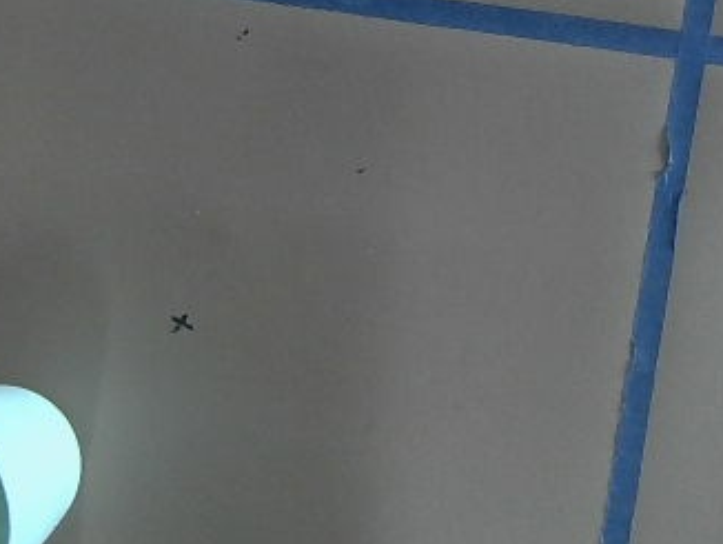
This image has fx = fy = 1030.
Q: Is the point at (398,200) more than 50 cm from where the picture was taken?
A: no
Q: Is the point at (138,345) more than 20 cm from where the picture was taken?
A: yes
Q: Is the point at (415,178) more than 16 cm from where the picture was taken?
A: yes
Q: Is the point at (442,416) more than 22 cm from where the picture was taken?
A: yes
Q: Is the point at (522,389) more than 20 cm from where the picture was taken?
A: yes
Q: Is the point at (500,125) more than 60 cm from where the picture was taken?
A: no
